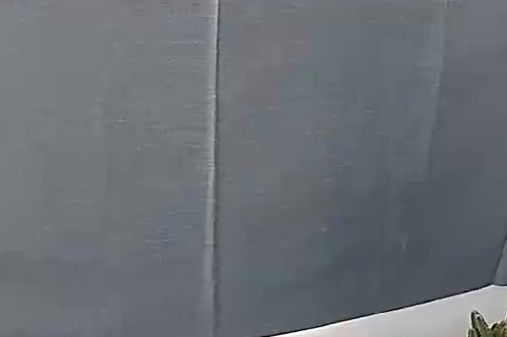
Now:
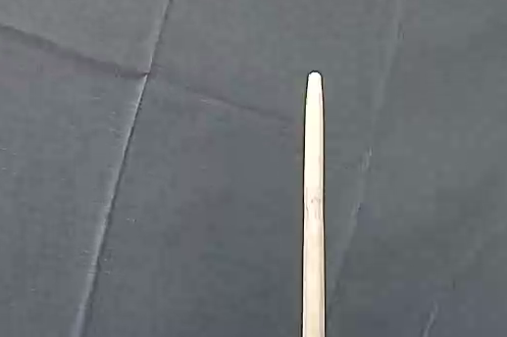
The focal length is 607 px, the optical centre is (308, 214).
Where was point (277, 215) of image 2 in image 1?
[367, 76]
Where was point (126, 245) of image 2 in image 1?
[235, 135]
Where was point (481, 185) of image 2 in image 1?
out of view
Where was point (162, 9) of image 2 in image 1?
out of view
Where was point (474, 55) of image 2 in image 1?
out of view
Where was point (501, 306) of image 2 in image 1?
out of view
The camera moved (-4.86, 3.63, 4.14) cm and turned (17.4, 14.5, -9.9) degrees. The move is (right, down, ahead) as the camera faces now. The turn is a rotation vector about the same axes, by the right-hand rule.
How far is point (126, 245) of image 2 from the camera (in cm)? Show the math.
Same point in image 1: (235, 135)
Lens distortion: too large to triangulate
Estimated depth ≈ 38.9 cm
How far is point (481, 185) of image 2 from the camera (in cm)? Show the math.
Same point in image 1: out of view, so can't triangulate
Estimated depth ≈ 62.5 cm
